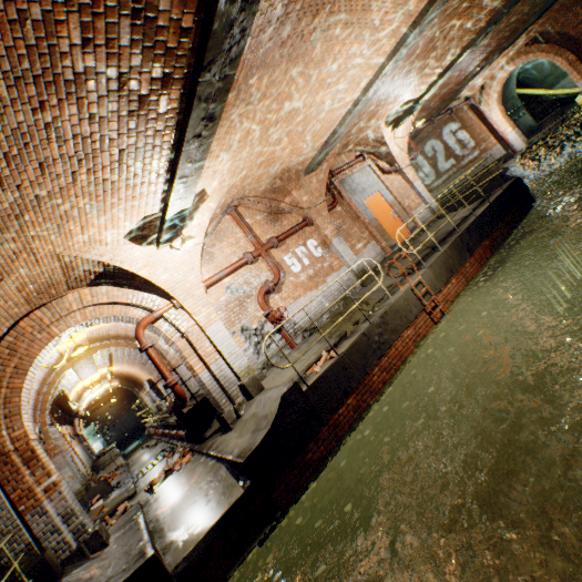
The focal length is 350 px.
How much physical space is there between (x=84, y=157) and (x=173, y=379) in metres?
5.19

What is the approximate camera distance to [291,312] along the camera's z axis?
10218 mm

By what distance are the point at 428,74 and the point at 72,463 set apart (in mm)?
19631

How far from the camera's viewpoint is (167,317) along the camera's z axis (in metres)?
8.65

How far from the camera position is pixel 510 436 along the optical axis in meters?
8.85

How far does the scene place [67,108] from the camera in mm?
3669

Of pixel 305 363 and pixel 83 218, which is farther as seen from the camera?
pixel 305 363

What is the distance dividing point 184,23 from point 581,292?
14.7m

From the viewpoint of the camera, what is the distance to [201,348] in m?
8.77

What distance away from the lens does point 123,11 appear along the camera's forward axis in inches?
118

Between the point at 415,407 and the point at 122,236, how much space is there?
286 inches

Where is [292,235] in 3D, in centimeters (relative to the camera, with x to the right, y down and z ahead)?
(3, -179, 1109)

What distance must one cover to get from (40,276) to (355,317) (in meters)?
7.05

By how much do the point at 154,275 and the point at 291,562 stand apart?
6.16m

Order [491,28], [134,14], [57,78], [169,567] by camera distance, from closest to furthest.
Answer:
[134,14], [57,78], [169,567], [491,28]

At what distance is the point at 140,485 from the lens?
1150 centimetres

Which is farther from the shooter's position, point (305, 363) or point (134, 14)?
point (305, 363)

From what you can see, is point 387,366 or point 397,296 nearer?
point 387,366

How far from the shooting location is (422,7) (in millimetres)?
6178

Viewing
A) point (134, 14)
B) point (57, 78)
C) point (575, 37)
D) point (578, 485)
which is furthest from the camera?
point (575, 37)

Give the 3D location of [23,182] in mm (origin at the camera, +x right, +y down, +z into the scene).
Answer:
(-3294, -1354, 4297)

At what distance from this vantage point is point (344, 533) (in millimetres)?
6690

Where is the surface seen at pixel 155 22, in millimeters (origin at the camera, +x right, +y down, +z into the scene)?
(-1300, -2583, 3229)
